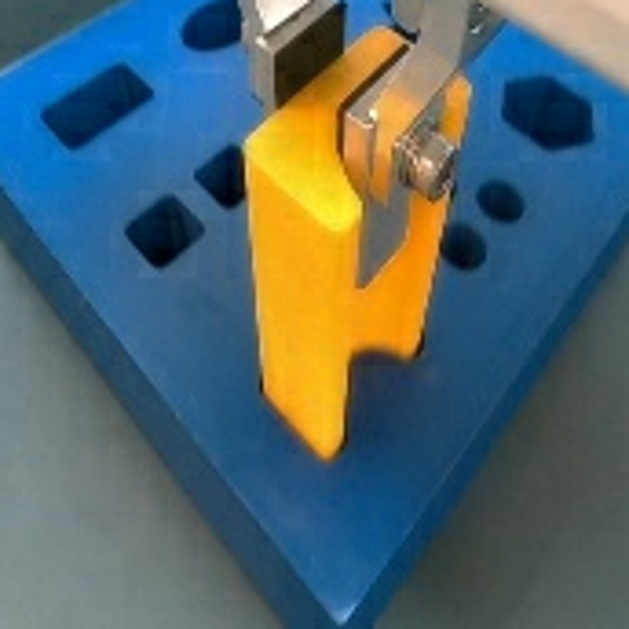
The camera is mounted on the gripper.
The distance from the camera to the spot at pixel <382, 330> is 7.1 inches.
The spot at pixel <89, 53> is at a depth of 10.4 inches.
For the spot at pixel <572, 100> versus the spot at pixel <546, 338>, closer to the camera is the spot at pixel <546, 338>.
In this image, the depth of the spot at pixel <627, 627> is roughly 7.6 inches.
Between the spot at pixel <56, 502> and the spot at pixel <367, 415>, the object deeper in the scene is the spot at pixel <56, 502>.
